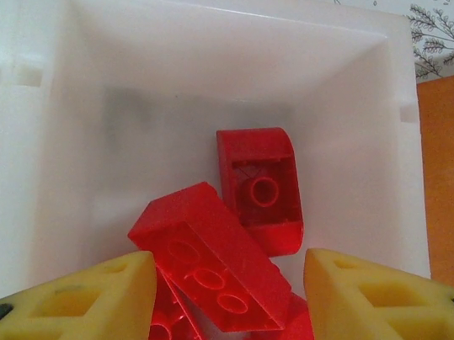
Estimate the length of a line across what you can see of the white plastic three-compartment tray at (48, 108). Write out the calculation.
Actual span ≈ 12.0 cm
Edges: (6, 131), (418, 117)
Span in pixels = sqrt((418 - 6)^2 + (131 - 117)^2) = 412 px
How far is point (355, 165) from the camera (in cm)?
12.1
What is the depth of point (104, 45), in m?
0.113
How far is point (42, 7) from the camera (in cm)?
8.7
